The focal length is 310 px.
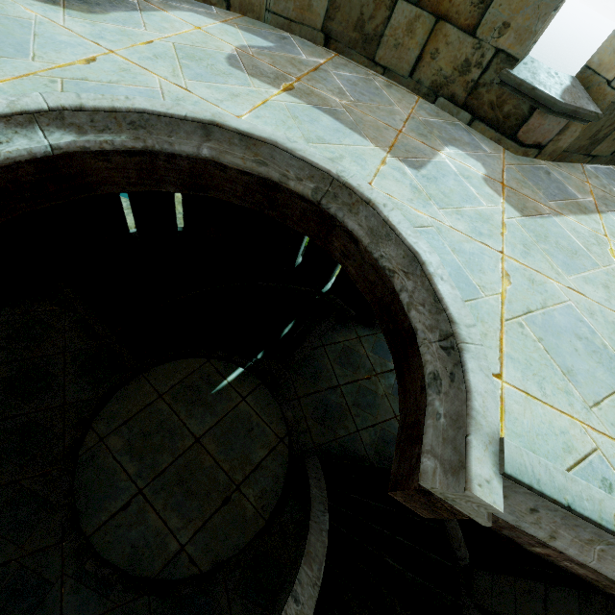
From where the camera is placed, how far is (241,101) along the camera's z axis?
274 cm

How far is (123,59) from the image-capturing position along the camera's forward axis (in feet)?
8.51

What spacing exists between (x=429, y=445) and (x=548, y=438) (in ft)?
2.21

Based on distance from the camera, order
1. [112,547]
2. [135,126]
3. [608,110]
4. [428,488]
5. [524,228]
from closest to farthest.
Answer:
[428,488], [135,126], [524,228], [608,110], [112,547]

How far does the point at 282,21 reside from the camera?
394 centimetres

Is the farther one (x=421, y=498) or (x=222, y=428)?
(x=222, y=428)

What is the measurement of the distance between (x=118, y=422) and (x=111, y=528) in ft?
4.78

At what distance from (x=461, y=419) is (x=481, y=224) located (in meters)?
1.86

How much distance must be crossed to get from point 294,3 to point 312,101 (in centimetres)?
179

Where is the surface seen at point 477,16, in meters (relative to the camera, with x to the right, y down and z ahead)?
(1.83, -3.14, 3.33)

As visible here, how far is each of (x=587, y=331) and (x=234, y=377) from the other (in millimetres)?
5159

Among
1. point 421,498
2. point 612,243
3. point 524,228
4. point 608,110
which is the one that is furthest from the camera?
point 608,110

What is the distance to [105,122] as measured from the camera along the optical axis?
2.17 m

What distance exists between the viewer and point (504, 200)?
3.07 meters

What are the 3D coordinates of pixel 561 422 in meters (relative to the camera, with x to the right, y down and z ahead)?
(1.45, 0.65, 1.75)

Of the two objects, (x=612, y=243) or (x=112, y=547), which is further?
(x=112, y=547)

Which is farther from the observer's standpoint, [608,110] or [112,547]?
[112,547]

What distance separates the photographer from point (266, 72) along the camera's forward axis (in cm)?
320

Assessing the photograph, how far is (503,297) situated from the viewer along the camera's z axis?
2.23m

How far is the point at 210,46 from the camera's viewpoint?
318 centimetres

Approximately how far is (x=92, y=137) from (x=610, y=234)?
493 cm

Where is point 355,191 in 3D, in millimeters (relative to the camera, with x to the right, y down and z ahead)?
(369, -897, 2383)

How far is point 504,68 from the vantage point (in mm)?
3420
